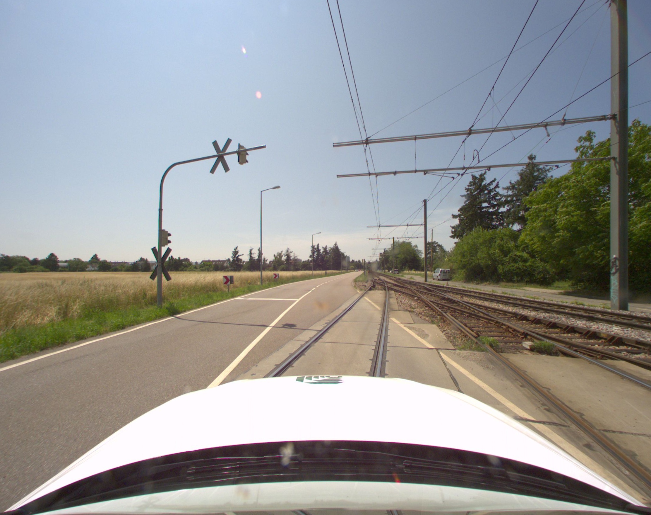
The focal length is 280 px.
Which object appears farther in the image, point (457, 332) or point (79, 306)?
point (79, 306)

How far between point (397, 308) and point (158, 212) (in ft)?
31.7

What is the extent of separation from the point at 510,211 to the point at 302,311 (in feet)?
181

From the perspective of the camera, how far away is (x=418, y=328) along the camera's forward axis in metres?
7.52

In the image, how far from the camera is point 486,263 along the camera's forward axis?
32.7m

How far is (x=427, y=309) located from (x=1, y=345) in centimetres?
1273

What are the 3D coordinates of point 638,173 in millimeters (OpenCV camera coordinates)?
(21699, -5719, 20835)

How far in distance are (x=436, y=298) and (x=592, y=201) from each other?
36.3 ft

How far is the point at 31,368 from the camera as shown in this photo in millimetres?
4185

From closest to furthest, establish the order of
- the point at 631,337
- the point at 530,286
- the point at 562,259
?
the point at 631,337 → the point at 562,259 → the point at 530,286

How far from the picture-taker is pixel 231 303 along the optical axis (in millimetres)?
12767

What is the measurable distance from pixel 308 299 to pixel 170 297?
6.43 meters

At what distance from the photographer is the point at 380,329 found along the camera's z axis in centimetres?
729

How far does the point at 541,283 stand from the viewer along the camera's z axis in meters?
28.2

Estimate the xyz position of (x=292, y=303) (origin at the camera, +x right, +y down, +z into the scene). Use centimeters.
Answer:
(-155, 210, 1294)

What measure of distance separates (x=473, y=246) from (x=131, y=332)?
121ft

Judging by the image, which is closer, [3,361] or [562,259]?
[3,361]

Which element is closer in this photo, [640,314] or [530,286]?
[640,314]

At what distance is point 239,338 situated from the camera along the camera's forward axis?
6325 mm

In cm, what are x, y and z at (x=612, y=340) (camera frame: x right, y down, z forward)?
(651, 186, 665)

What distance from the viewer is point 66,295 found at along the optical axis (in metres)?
7.93

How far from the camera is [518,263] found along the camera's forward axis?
29.6m

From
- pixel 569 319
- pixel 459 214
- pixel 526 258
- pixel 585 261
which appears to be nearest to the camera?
pixel 569 319
